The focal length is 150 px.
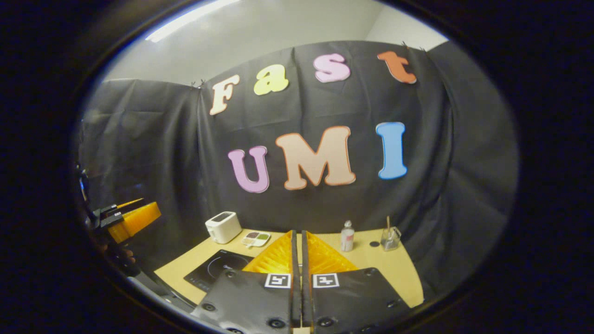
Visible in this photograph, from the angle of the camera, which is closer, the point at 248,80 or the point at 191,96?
the point at 248,80

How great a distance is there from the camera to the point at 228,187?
3.053 feet

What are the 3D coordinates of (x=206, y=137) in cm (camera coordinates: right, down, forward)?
(-66.6, -27.3, 90.9)

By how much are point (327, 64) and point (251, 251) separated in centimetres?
123.3

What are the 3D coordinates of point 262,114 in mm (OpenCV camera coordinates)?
(-200, -360, 766)

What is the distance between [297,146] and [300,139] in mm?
45

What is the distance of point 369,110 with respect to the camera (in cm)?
63.1

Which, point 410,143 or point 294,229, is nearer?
point 410,143

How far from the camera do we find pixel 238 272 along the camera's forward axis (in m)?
0.062

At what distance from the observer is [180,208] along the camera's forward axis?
796 millimetres

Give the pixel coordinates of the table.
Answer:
(399, 269)

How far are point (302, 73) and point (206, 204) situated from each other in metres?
1.236

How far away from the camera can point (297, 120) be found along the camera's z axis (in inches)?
28.69

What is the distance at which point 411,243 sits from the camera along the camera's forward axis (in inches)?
26.56

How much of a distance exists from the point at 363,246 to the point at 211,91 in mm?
1503

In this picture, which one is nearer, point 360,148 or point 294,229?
point 360,148

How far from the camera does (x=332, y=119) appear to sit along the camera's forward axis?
0.691 meters

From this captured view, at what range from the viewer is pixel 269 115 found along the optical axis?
2.487 feet
